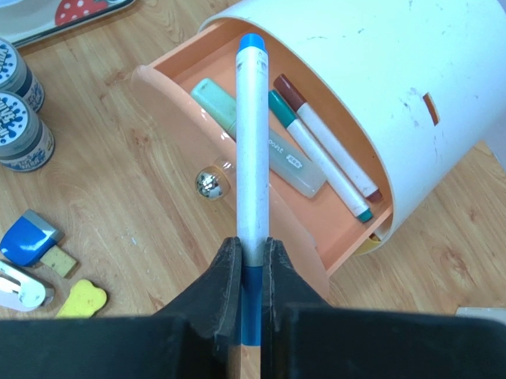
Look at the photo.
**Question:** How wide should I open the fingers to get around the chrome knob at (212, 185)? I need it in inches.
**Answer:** 0.8

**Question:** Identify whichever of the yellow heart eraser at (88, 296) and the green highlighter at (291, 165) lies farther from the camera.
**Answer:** yellow heart eraser

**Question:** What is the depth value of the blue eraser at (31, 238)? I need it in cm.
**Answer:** 39.2

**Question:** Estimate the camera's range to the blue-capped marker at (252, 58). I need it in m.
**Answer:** 0.151

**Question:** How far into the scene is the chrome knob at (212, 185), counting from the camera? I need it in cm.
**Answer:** 23.9

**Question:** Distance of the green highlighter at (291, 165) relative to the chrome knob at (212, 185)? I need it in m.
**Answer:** 0.064

